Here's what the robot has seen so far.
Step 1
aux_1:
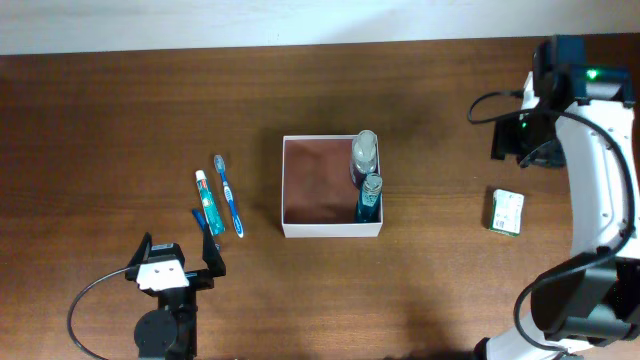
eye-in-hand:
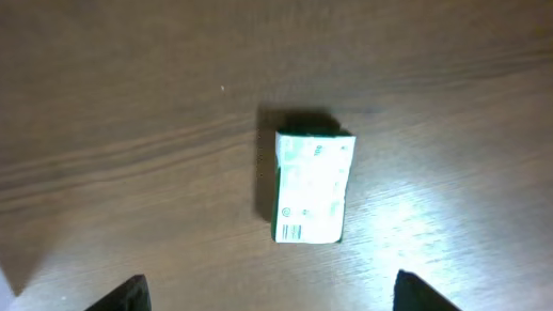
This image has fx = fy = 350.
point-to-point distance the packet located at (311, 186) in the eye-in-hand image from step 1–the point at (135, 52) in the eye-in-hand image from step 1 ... 0.160 metres
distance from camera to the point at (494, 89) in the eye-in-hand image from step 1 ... 0.285 metres
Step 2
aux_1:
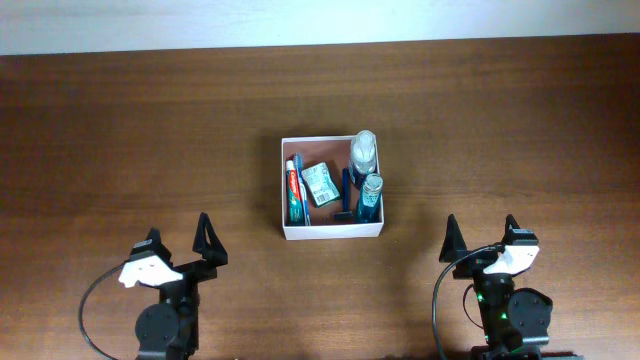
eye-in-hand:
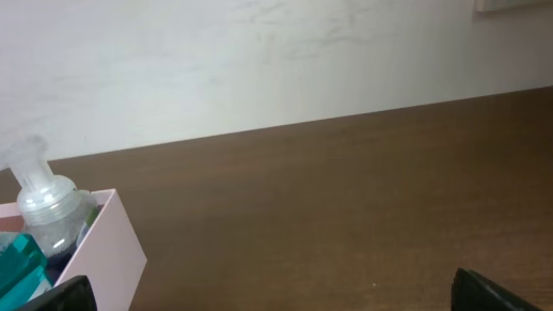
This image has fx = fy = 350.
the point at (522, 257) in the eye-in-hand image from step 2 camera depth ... 0.303 metres
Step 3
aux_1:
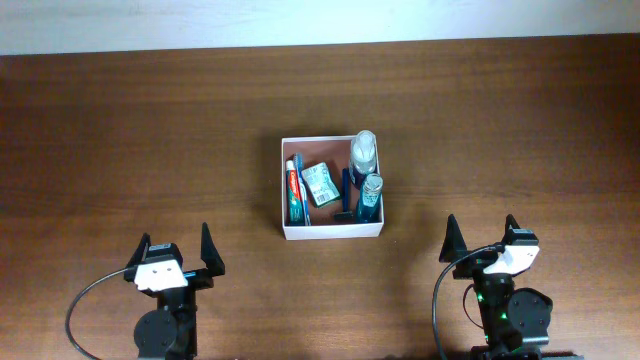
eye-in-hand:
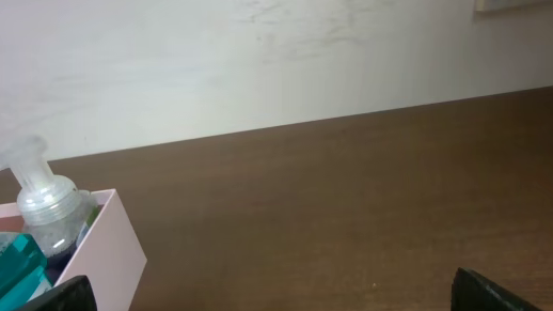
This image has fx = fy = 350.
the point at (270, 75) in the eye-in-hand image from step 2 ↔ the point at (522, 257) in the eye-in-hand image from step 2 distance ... 0.420 metres
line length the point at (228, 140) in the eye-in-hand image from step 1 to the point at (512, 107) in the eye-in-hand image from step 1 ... 0.232 metres
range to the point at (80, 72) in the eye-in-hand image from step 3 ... 0.568 metres
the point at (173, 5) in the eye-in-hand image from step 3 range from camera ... 0.528 metres
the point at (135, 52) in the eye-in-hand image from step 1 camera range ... 0.245 metres
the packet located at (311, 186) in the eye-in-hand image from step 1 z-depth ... 0.260 metres
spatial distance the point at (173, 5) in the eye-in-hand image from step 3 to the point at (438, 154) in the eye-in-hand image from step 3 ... 0.439 metres
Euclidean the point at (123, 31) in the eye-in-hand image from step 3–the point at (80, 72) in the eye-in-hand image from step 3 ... 0.106 metres
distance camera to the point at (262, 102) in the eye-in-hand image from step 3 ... 0.605 metres
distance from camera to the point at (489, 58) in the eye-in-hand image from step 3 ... 0.584 metres
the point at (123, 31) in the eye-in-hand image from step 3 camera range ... 0.542 metres
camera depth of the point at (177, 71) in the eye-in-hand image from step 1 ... 0.252 metres
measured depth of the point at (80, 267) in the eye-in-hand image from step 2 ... 0.240 metres
